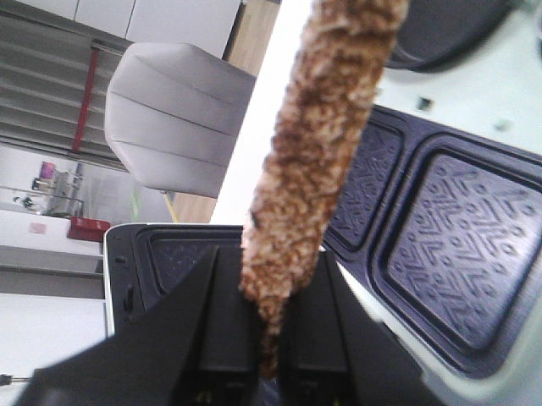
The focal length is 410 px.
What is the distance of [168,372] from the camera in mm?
65

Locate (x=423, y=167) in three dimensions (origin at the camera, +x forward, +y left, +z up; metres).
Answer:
(0.312, -0.114, 0.012)

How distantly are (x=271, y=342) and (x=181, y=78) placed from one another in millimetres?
1368

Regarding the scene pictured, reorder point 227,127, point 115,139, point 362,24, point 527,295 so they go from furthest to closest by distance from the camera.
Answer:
point 227,127 > point 115,139 > point 527,295 > point 362,24

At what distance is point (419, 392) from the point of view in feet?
0.222

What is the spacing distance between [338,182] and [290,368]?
1.41 inches

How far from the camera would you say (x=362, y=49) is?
0.071 m

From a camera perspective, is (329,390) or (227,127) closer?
(329,390)

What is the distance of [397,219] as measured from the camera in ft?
1.062

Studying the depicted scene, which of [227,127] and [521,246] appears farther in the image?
[227,127]

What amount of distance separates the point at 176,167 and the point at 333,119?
1352 millimetres

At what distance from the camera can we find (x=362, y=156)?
376 millimetres

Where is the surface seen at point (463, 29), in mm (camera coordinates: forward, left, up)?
(289, -132, 107)

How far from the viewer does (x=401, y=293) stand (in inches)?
12.04

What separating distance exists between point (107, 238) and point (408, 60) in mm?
289

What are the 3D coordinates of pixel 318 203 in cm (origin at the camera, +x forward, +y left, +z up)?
(8.3, -0.9, -0.4)

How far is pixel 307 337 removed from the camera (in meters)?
0.079

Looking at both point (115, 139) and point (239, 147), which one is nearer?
point (239, 147)

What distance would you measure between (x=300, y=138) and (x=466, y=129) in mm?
244

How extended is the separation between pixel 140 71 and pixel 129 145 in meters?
0.244

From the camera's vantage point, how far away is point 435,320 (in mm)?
277

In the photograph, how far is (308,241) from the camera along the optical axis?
0.086m

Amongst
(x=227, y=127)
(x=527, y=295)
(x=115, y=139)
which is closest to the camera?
(x=527, y=295)
